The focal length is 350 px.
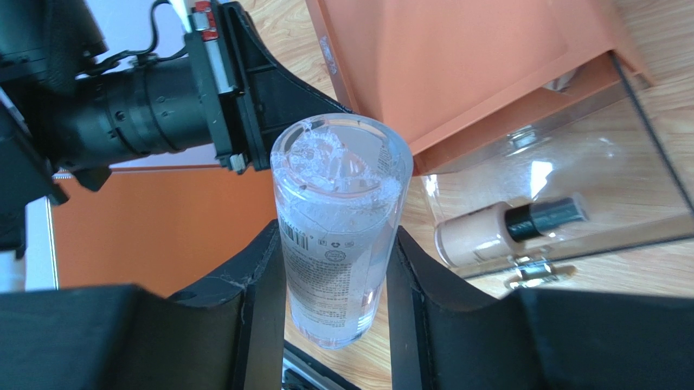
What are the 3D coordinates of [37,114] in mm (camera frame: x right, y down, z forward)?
(-179, -47, 203)

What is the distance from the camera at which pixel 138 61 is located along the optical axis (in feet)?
0.712

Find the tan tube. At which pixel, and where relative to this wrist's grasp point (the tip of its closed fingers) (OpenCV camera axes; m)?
[481, 233], offset (0.094, 0.010, 0.085)

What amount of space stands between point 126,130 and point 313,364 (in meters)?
0.504

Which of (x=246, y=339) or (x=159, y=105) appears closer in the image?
(x=246, y=339)

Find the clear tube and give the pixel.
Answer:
[338,236]

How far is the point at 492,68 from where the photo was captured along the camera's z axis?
189 millimetres

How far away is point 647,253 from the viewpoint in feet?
0.849

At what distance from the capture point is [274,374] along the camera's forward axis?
0.315 ft

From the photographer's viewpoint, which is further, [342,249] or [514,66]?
[514,66]

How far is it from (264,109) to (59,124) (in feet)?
0.392

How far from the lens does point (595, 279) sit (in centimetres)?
28.4

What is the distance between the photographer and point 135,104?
207 mm

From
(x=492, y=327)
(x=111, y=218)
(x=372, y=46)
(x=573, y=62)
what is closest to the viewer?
(x=492, y=327)

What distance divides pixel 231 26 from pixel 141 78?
0.063 metres

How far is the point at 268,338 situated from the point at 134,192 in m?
0.443

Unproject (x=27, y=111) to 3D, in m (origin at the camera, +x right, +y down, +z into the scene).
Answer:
(-0.182, -0.048, 0.201)

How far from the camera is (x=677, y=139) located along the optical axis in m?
0.242

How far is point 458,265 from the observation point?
255 millimetres
